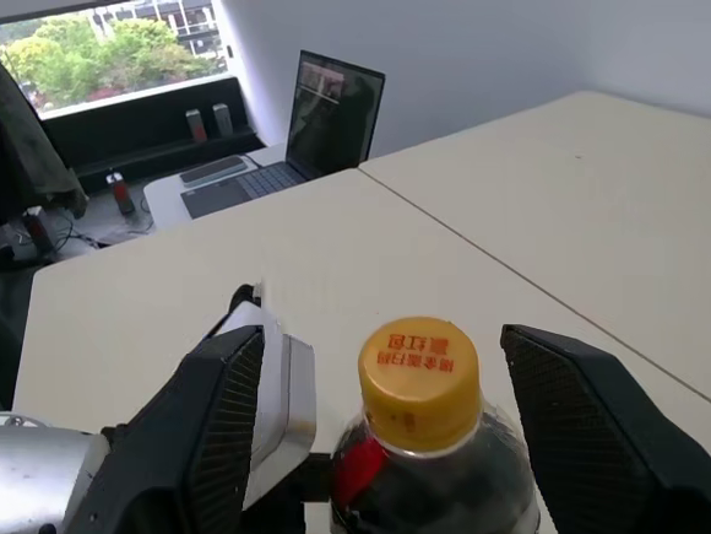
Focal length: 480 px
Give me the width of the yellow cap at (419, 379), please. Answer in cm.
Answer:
2.6 cm.
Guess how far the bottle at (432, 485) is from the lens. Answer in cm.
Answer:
12.1 cm.
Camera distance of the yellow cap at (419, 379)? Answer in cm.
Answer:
10.4 cm.
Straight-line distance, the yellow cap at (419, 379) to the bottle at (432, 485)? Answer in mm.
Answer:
34 mm.
